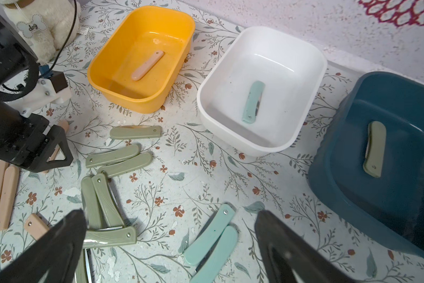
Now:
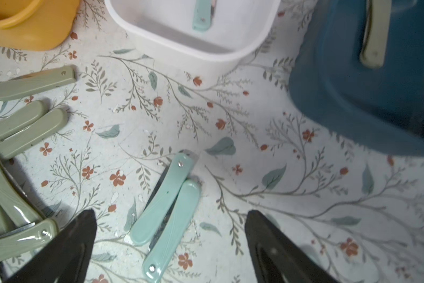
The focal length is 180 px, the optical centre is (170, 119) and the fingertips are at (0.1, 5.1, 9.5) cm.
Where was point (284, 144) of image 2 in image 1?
[303, 218]
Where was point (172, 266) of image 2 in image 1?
out of view
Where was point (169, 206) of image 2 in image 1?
[213, 242]
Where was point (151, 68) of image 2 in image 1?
[210, 140]
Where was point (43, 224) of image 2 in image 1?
[129, 229]
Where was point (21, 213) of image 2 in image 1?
[113, 218]
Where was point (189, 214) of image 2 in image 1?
[228, 253]
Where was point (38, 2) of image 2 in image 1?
[159, 93]
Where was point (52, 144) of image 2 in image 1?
[138, 175]
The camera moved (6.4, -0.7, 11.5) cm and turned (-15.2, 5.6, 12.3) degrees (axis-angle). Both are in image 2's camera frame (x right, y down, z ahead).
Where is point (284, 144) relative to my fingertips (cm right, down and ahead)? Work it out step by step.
Same point in image 1: (303, 218)
Lens distortion: small
Without the rotation = (303, 218) rotated by (15.2, -5.6, -12.3) degrees = (279, 135)
Shift in y = 135 - 144 = -9 px, too small to triangulate
Depth ≈ 20.3 cm
Right of the camera = (x - centre x) · depth / focal length = (284 - 170) · 20.3 / 180 = 12.9 cm
Down from the camera = (y - centre y) · depth / focal length = (144 - 119) · 20.3 / 180 = 2.8 cm
From the fingertips = (right, down, depth) - fingertips = (12.9, 2.8, 20.3) - (0.1, 5.1, 9.5) = (12.8, -2.3, 10.8) cm
Between the fingers? no
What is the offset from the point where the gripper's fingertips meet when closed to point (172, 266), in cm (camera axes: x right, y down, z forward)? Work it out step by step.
Same point in image 1: out of view, so can't triangulate
Depth ≈ 18.5 cm
Right of the camera ≈ 0.2 cm
Down from the camera ≈ 14.2 cm
From the fingertips = (right, down, depth) - fingertips = (0.2, 14.2, 18.5) - (0.1, 5.1, 9.5) = (0.1, 9.1, 9.0) cm
Between the fingers? no
